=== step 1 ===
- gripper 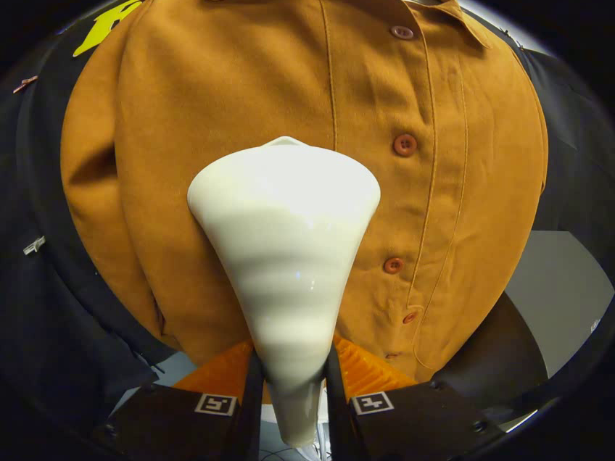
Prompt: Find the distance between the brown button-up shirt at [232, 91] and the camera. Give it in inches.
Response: About 3.9 inches.

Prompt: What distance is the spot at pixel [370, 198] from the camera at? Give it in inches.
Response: About 5.1 inches.

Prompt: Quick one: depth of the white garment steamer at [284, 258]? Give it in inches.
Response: About 4.3 inches.

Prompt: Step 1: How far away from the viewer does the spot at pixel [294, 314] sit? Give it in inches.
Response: About 4.3 inches.

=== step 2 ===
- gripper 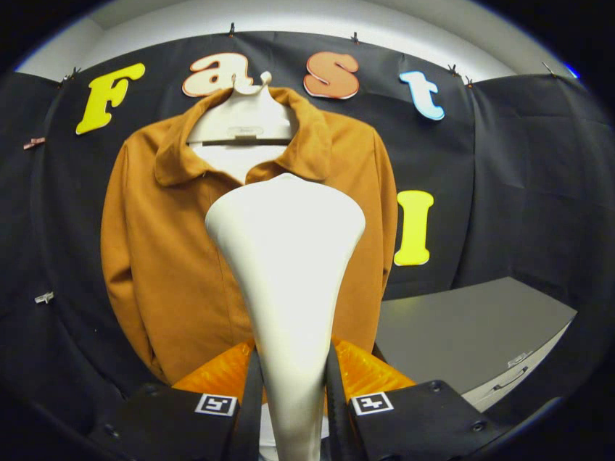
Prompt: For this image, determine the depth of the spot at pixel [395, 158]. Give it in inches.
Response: About 30.8 inches.

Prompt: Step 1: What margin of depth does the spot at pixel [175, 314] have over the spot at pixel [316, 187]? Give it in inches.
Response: About 1.4 inches.

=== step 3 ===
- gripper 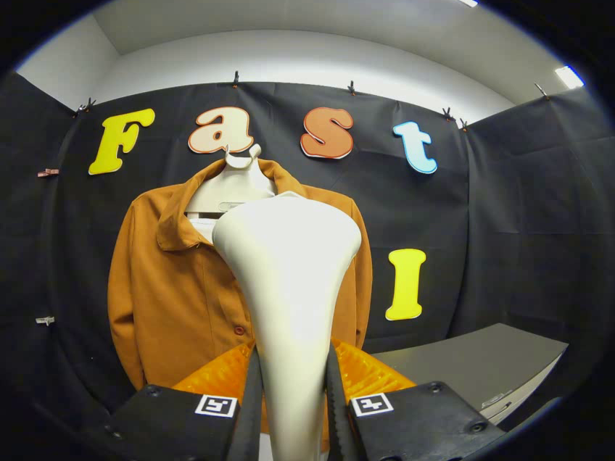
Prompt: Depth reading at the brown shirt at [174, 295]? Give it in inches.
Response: About 11.8 inches.

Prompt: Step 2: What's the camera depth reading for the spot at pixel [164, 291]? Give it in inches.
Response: About 10.5 inches.

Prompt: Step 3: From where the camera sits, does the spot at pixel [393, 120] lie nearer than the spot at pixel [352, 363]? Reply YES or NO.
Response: NO.

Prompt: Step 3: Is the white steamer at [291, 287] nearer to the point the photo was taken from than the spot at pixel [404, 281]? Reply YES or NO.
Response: YES.

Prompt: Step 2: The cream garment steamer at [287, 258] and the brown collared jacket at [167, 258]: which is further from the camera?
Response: The brown collared jacket.

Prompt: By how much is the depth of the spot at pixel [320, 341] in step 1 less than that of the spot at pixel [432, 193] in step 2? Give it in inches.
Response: 28.6 inches.

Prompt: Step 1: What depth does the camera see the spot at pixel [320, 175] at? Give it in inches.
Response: About 4.6 inches.

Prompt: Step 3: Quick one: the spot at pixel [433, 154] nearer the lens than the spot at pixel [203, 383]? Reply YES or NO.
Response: NO.

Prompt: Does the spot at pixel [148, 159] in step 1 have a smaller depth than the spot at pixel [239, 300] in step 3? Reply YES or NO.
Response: YES.

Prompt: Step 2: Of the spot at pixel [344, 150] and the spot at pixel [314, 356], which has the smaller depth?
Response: The spot at pixel [314, 356].

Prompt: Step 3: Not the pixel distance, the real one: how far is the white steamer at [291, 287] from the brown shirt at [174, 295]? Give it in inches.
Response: About 10.8 inches.

